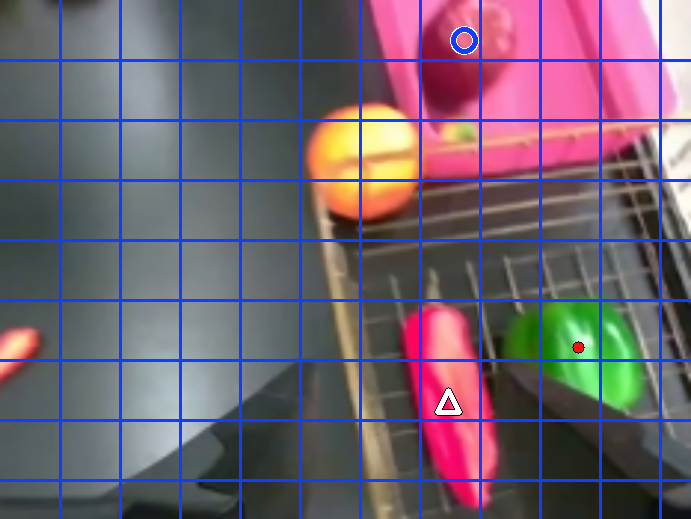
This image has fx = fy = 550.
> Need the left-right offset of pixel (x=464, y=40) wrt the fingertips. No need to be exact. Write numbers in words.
Right five centimetres
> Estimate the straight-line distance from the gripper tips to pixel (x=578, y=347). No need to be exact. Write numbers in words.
Twenty-three centimetres
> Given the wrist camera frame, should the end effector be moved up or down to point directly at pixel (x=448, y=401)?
Down
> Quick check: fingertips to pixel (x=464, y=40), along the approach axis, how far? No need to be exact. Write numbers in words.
Twenty-nine centimetres
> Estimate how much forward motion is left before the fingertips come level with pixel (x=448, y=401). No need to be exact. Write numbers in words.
Nineteen centimetres
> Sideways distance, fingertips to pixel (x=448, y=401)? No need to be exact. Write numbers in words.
Right four centimetres
